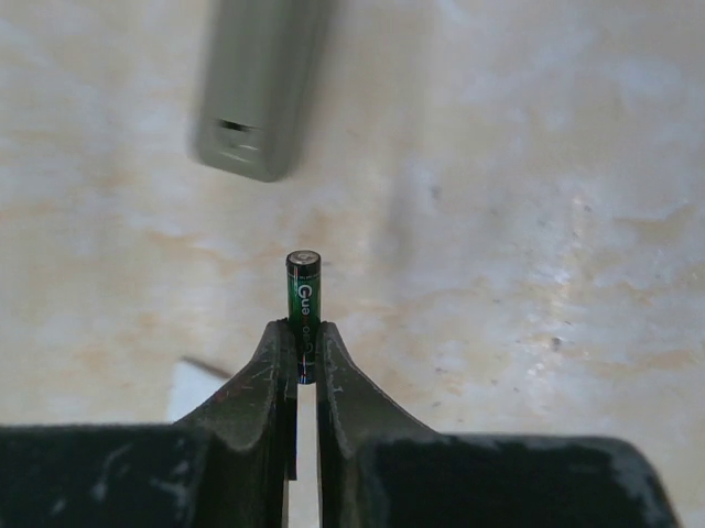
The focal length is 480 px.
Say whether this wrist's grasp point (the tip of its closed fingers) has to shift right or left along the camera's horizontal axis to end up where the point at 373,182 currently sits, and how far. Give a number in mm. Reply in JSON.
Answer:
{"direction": "right", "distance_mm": 24}

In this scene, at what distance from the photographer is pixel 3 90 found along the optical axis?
0.246m

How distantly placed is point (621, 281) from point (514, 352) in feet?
0.171

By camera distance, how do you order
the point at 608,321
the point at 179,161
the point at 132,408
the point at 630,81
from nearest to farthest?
the point at 630,81 → the point at 608,321 → the point at 179,161 → the point at 132,408

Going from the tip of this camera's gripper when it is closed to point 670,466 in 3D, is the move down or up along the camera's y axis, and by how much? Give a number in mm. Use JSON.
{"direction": "down", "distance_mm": 67}

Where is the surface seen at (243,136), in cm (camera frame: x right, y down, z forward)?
(-4.6, -5.4, 19.9)

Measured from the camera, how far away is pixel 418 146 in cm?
20.7

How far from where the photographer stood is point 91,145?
0.790 feet

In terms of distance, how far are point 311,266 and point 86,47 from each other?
19.2cm

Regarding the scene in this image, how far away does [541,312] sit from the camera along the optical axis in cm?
21.1

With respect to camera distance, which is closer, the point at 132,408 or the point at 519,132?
the point at 519,132

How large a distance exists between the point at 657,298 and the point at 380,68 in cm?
14.8

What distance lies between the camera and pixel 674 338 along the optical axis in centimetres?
20.2

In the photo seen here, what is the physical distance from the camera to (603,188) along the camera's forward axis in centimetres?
19.6

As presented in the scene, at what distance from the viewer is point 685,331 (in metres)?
0.201

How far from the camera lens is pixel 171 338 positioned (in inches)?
10.07

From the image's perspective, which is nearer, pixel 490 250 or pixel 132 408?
pixel 490 250

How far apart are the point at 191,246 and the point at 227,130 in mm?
70

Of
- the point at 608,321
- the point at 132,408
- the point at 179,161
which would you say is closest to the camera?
the point at 608,321

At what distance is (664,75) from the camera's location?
7.22 inches

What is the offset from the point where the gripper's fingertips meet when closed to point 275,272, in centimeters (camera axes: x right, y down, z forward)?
(-2.4, -1.7, 8.5)

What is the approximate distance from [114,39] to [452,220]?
186 mm

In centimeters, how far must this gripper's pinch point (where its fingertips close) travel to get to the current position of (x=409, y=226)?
8.7

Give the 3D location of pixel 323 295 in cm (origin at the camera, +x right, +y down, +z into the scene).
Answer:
(-1.5, 1.5, 23.1)

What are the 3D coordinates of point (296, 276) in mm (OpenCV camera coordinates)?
(-16, 4, 132)

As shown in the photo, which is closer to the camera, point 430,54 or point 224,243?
point 430,54
